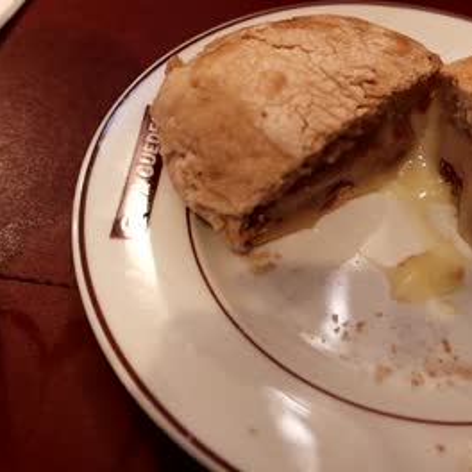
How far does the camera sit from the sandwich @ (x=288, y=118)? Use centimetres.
Close to 37.6 centimetres.
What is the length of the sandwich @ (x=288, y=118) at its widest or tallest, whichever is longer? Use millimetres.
Probably 95 millimetres.
